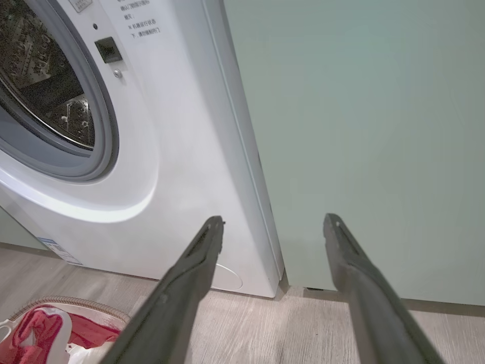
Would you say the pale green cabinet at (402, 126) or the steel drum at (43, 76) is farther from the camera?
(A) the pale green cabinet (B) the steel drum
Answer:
B
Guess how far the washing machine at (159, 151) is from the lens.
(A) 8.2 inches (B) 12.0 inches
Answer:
B
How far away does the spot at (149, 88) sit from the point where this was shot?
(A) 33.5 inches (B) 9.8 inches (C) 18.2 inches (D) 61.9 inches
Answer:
B
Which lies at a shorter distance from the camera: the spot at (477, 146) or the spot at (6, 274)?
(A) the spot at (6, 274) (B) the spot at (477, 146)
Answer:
B
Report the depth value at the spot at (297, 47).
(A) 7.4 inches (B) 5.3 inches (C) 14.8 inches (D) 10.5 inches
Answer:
A
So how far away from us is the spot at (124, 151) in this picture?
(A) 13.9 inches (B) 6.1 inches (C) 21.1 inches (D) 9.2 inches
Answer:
A
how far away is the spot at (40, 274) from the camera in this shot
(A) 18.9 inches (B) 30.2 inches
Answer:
B
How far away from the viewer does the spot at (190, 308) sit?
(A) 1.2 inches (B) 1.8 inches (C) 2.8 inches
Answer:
C
